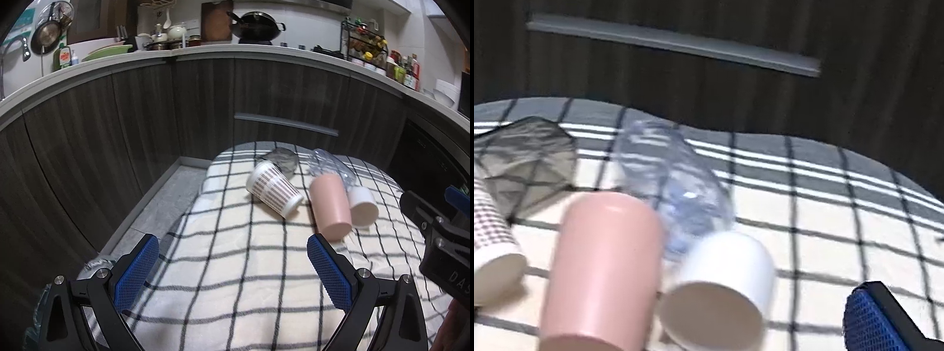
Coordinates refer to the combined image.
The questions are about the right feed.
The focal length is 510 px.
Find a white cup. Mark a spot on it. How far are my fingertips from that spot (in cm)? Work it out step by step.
Where the fingertips would meet: at (656, 286), depth: about 12.9 cm
White cup: at (718, 293), depth: about 28.0 cm
Forward = object depth - fingertip depth = 28.0 - 12.9 = 15.1 cm
Right of the fingertips: about 3.7 cm
Down from the fingertips: about 4.7 cm
Distance = sqrt(forward^2 + right^2 + down^2) = sqrt(15.1^2 + 3.7^2 + 4.7^2) = 16.2 cm
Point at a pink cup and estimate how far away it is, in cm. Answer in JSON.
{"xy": [598, 289], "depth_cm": 27.6}
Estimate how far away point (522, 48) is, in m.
1.03
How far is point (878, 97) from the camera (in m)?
0.92
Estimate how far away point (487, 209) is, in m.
0.33
